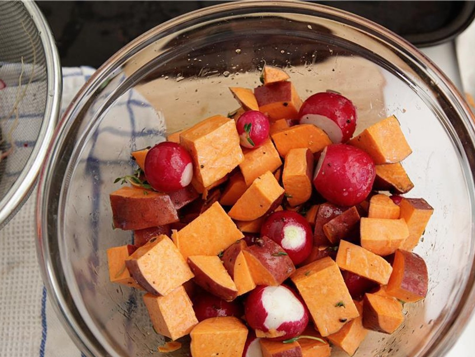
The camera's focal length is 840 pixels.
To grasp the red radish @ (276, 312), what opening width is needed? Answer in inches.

Roughly 1.3 inches.

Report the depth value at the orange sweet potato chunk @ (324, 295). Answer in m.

Its depth is about 0.416 metres.

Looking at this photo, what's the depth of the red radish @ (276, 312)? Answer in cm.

Roughly 41.2 centimetres from the viewpoint.

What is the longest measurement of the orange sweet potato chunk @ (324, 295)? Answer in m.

Around 0.036 metres, longest side.

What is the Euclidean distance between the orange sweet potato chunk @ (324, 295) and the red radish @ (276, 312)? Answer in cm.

About 2.6 centimetres.

